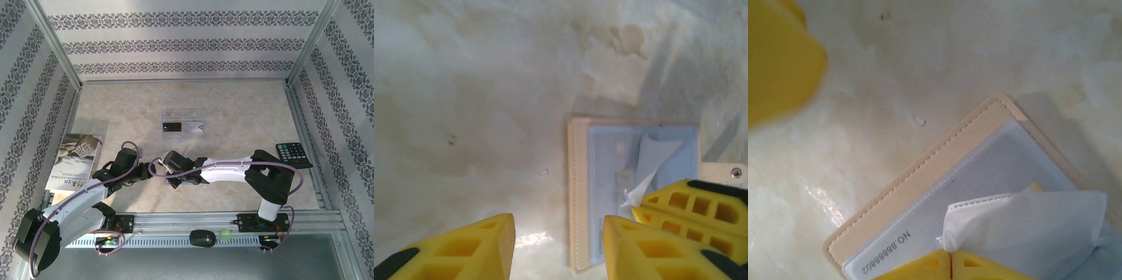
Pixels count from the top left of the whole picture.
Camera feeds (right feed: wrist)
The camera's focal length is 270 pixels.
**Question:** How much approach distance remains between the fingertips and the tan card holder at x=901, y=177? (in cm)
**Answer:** 3.9 centimeters.

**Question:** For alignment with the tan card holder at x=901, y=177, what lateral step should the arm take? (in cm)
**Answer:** 2.2 centimeters to the left.

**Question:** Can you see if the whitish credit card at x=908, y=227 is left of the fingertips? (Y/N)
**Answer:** Y.

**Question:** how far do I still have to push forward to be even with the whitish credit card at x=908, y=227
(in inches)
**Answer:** 1.0 inches.

